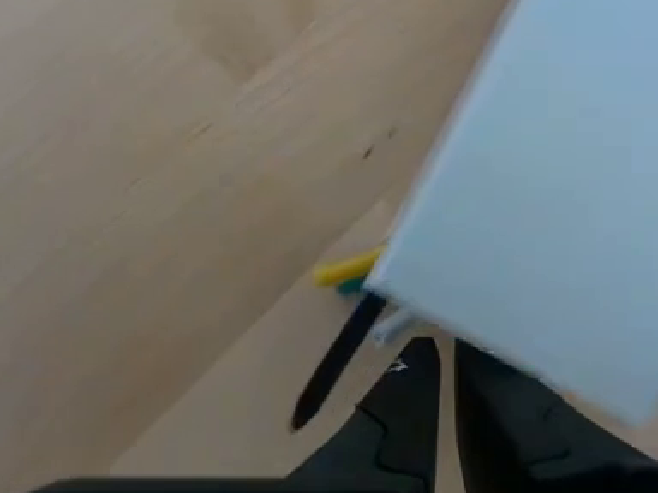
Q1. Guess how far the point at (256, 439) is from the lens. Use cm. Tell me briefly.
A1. I'd say 13.1 cm.

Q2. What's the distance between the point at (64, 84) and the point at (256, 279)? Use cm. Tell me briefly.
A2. 6.5 cm or so.

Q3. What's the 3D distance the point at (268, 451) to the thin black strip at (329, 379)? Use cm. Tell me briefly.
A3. Estimated: 2.2 cm.

